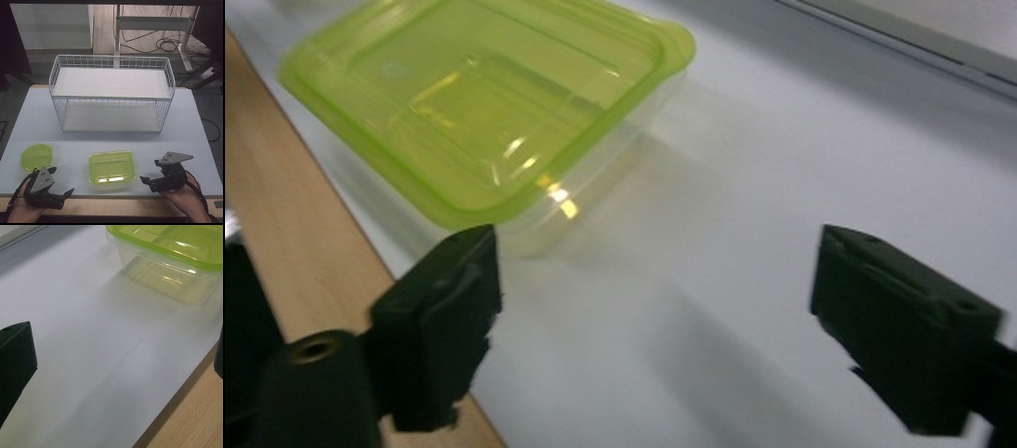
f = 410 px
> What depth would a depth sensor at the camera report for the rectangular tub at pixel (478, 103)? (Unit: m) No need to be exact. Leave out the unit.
0.22
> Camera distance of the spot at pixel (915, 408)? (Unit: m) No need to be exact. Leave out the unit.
0.07
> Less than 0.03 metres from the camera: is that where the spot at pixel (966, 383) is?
nope
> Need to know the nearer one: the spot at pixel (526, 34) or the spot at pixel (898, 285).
spot at pixel (898, 285)
